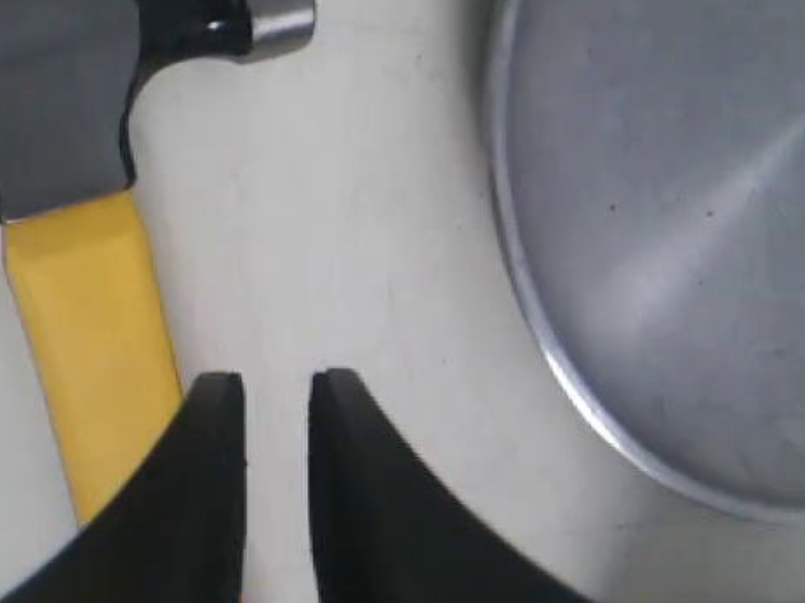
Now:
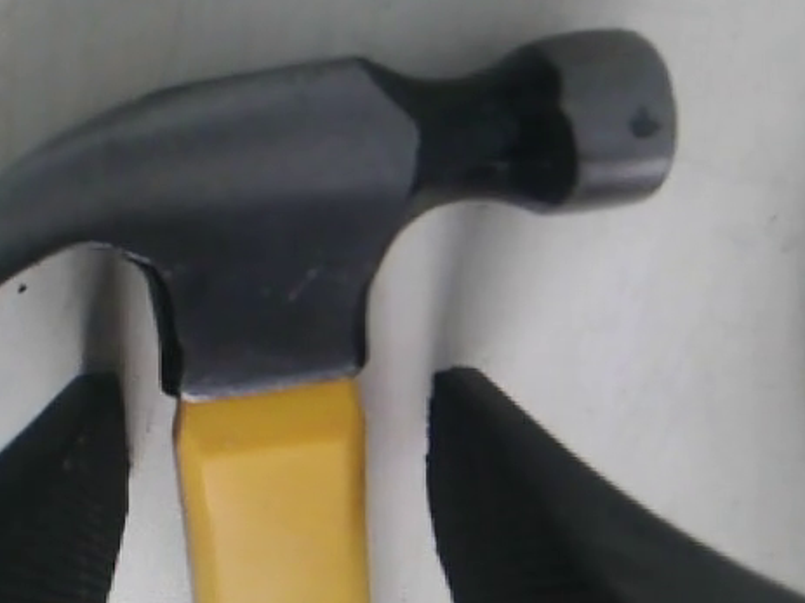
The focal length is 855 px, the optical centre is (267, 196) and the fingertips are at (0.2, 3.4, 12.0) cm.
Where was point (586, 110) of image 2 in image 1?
out of view
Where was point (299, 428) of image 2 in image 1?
[94, 230]
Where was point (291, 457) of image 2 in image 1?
[92, 253]
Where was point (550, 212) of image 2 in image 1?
[247, 63]
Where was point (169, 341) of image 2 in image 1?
out of view
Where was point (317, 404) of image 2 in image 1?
[104, 211]
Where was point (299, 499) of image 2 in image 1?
[104, 283]
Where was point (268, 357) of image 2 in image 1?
[60, 180]
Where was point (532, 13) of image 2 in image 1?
out of view
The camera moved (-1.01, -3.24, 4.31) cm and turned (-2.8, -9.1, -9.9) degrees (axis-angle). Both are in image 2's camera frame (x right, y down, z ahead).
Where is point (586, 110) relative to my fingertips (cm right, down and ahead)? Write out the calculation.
Same point in image 1: out of view, so can't triangulate
Depth by eye ≈ 10.1 cm
Right of the camera = (x − centre x) × depth ÷ focal length = (586 − 267) × 10.1 ÷ 855 = 3.8 cm
Down from the camera = (y − centre y) × depth ÷ focal length = (110 − 196) × 10.1 ÷ 855 = -1.0 cm
From the fingertips = (right, down, depth) − fingertips = (3.8, -1.0, 10.1) − (0.2, 3.4, 12.0) = (3.6, -4.4, -1.9) cm
Between the fingers? no
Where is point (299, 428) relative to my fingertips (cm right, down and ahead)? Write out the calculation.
Same point in image 1: (94, 230)
Lens distortion: small
With the camera's turn undone = (94, 230) rotated by (2.8, 9.1, 9.9) degrees = (232, 170)
Shift in y = 170 − 428 = -258 px
Pixels from centre = 170 − 196 = -26 px
Depth = (focal length × move down − pixels from centre × move ahead) ÷ shift = (855 × (-3.24) − (-26) × 4.31) ÷ (-258) = (-2770.2 − (-112.06)) ÷ (-258) = -2658.14 ÷ (-258) = 10.3 cm
Right of the camera = (x − centre x) × depth ÷ focal length = (299 − 267) × 10.3 ÷ 855 = 0.4 cm
Down from the camera = (y − centre y) × depth ÷ focal length = (428 − 196) × 10.3 ÷ 855 = 2.8 cm
From the fingertips = (right, down, depth) − fingertips = (0.4, 2.8, 10.3) − (0.2, 3.4, 12.0) = (0.2, -0.6, -1.7) cm
Between the fingers? maybe
